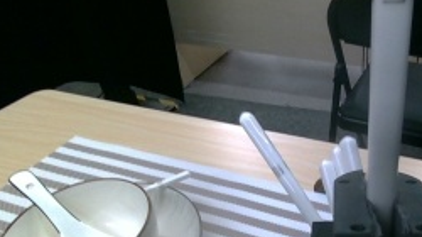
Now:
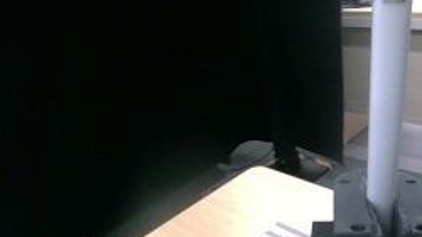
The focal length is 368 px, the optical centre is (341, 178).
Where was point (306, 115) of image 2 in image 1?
[132, 47]
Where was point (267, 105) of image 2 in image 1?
[80, 37]
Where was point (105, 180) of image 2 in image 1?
out of view
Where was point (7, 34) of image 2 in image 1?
out of view
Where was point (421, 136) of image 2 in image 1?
[272, 68]
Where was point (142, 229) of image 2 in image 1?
out of view
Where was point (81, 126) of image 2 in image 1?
out of view
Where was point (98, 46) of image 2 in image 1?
out of view
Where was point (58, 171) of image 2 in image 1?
out of view
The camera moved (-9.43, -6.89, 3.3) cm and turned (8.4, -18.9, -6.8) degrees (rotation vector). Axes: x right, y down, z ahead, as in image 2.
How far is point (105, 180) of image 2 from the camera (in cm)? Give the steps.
Match in image 1: out of view, so can't triangulate
Estimated depth ≈ 138.5 cm
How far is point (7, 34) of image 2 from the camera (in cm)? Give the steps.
Match in image 1: out of view, so can't triangulate
Estimated depth ≈ 103.3 cm
